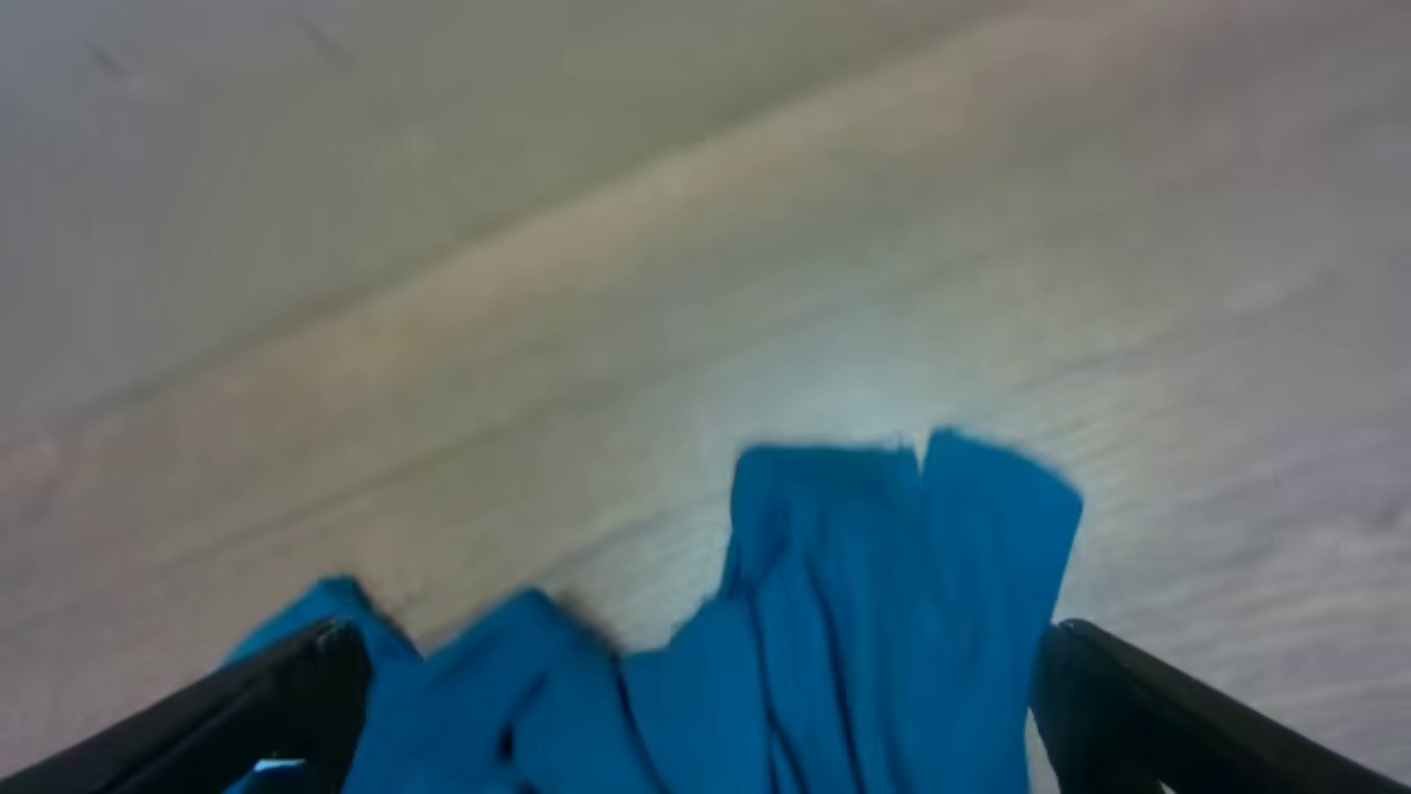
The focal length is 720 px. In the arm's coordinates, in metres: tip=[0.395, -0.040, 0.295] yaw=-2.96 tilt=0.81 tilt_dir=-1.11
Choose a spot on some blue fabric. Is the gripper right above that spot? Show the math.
Blue fabric: at (834, 682)
Going straight down, the gripper lands at: (859, 649)
Gap right in the image ≈ -0.014 m
Gap up in the image ≈ -0.016 m
Image right, in the arm's axes = (cos(yaw), sin(yaw)) = (cos(-2.96), sin(-2.96)) = (-0.984, -0.181)
Image up, in the arm's axes = (-sin(yaw), cos(yaw)) = (0.181, -0.984)
Move = gap right × image right + gap up × image up = -0.014 × (-0.984, -0.181) + (-0.016) × (0.181, -0.984) = (0.011, 0.018) m
Target = tip + move = (0.395, -0.040) + (0.011, 0.018) = (0.406, -0.022) m
Distance to move = √(0.011² + 0.018²) = 0.021 m
Lined up (within 0.02 m)? 0.021 ≥ 0.02, so no
